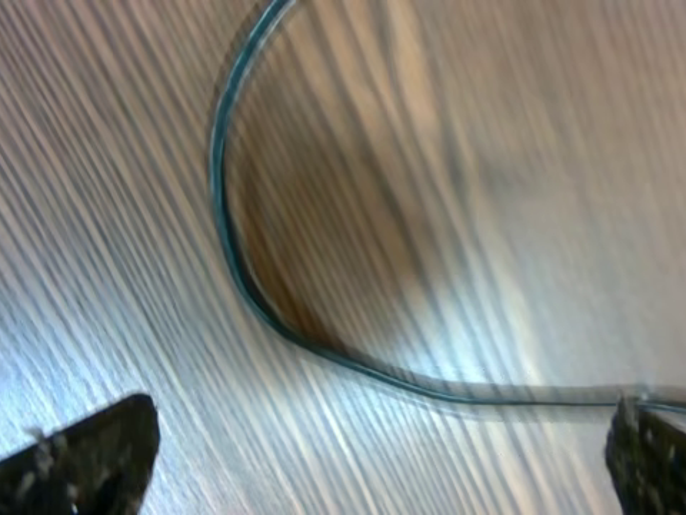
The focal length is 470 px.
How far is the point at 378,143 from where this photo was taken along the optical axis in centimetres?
14.0

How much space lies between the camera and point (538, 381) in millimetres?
158

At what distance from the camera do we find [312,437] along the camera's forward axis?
0.152 meters

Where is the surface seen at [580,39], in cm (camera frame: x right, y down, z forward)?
(7.6, -7.0, 14.1)

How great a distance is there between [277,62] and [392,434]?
0.122 meters

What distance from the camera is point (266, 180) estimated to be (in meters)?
0.138

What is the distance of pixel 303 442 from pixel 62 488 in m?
0.089

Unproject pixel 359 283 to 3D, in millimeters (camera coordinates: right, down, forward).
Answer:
(5, 8, 146)

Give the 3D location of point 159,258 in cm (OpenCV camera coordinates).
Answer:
(-5.2, 0.0, 13.9)

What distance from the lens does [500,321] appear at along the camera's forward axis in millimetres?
153

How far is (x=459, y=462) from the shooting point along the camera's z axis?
160 mm

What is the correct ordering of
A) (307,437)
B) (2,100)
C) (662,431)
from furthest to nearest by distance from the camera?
(307,437) > (2,100) > (662,431)

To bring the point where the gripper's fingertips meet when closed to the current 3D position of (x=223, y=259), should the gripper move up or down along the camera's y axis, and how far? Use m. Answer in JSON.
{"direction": "up", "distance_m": 0.033}

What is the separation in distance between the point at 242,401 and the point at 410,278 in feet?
0.214

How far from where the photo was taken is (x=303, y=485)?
6.08 inches

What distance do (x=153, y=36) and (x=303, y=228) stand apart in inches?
2.56

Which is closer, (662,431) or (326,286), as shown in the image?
(662,431)

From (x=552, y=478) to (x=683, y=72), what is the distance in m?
0.152

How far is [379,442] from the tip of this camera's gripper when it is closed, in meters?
0.067

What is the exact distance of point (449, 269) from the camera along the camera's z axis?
0.487 feet

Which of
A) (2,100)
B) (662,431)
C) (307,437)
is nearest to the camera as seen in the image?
(662,431)

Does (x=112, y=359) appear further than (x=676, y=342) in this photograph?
No

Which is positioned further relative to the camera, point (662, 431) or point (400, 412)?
point (400, 412)

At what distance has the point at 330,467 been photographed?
0.506ft

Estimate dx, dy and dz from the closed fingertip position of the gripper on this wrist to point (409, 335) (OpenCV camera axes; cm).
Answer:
(1.3, -0.8, 5.6)

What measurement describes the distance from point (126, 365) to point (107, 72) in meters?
0.082

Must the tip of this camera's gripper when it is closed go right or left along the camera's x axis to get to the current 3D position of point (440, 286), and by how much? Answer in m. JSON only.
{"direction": "right", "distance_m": 0.023}
